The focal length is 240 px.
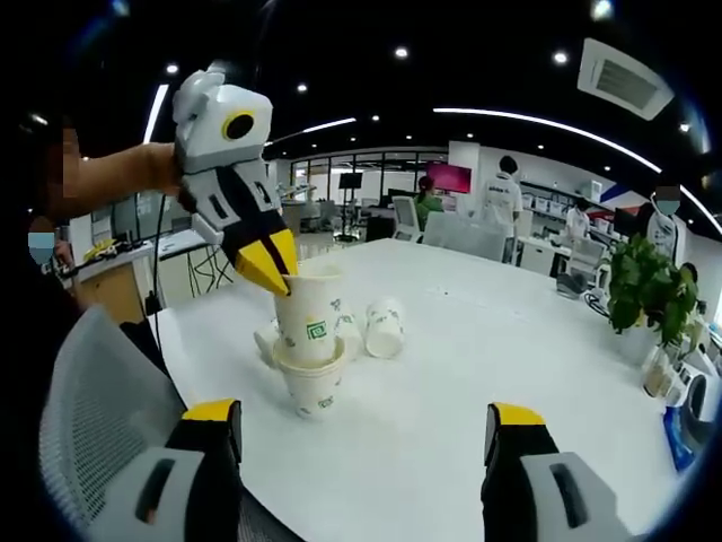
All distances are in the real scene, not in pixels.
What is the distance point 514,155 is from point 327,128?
164.15 inches

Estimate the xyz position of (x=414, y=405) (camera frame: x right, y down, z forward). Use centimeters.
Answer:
(6.7, 14.7, 27.2)

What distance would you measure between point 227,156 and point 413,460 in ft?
1.096

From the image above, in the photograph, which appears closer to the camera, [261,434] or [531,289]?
[261,434]

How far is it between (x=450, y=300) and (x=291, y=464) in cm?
51.5

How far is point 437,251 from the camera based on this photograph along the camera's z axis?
112.2cm

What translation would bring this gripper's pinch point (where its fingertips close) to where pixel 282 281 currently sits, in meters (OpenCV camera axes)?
(-0.070, -0.062, 0.044)

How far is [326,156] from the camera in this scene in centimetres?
504.6

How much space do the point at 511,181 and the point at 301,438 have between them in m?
2.596

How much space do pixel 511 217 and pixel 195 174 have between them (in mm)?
2490

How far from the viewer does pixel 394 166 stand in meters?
5.010

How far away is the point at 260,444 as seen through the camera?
0.202 meters

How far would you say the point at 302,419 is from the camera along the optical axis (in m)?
0.244

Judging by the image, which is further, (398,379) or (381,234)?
(381,234)

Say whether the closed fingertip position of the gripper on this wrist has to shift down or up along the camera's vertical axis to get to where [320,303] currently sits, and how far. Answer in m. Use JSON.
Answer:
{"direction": "up", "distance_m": 0.045}

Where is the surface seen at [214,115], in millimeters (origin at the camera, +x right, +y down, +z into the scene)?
(-104, -124, 110)

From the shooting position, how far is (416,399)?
0.283 metres

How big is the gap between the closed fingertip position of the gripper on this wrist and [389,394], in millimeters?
185

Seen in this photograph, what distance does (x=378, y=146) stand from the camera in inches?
192.97

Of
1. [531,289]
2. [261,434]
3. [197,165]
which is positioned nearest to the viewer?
[197,165]

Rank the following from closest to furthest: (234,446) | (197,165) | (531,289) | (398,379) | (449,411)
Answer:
1. (234,446)
2. (197,165)
3. (449,411)
4. (398,379)
5. (531,289)

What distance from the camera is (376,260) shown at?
35.11 inches

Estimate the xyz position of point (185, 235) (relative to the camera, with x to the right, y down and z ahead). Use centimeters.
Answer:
(-56.1, -17.4, 59.3)

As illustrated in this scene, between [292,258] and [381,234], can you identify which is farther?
[381,234]

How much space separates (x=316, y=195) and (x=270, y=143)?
1.837m

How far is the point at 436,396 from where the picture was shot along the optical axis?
11.27 inches

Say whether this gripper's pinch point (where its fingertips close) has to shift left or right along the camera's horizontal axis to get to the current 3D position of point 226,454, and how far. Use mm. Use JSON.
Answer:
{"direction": "left", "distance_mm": 59}
